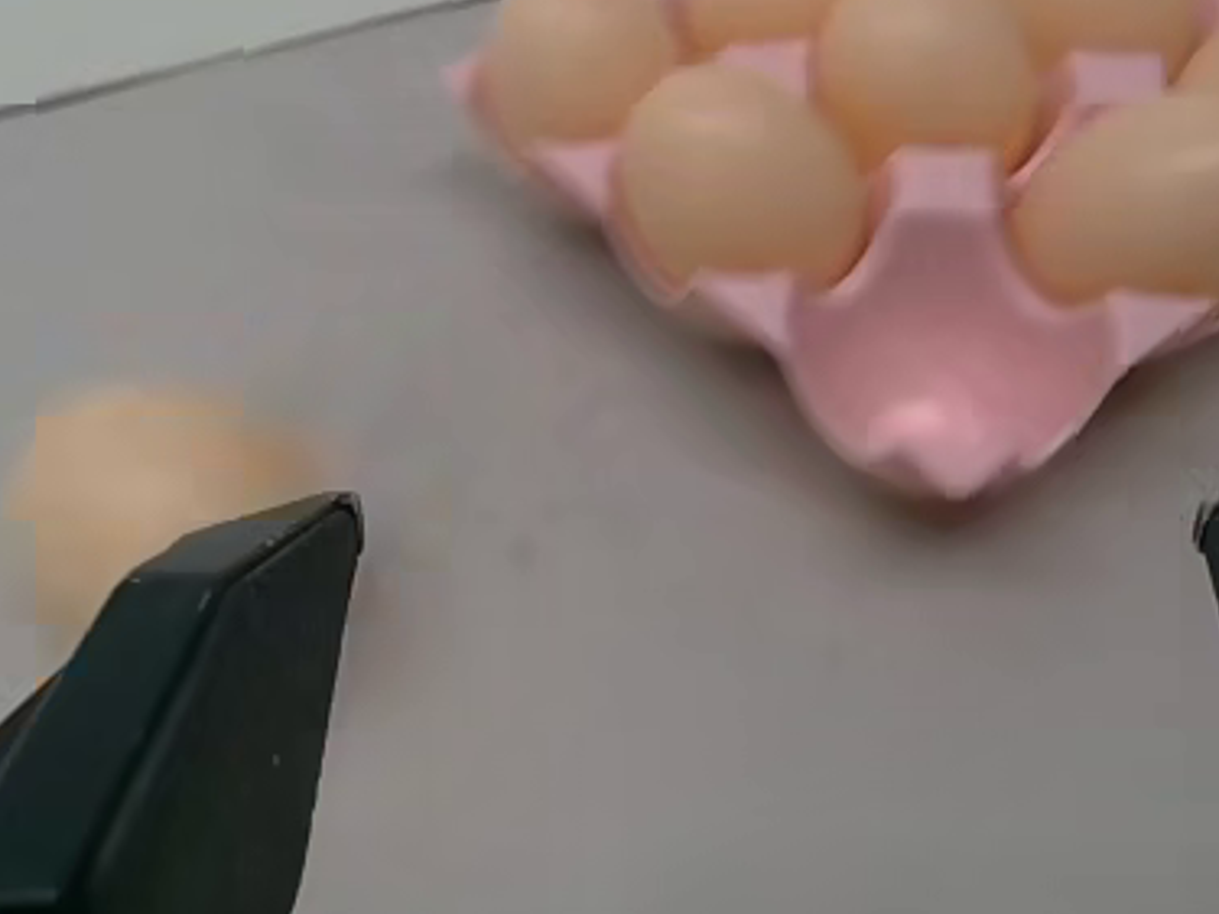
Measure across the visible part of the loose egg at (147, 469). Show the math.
Physical span ≈ 3.4 cm
Opposite edges: (24, 550), (244, 406)
Apparent span = √((244 − 24)² + (550 − 406)²) = 263 px
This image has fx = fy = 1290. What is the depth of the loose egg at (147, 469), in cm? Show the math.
Distance from the camera = focal length × physical span ÷ apparent span = 1290 × 3.4 ÷ 263 = 16.7 cm
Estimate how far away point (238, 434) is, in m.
0.173
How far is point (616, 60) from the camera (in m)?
0.221
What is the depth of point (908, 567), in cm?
19.7
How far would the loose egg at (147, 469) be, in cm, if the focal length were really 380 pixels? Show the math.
Distance from the camera = focal length × physical span ÷ apparent span = 380 × 3.4 ÷ 263 = 4.9 cm
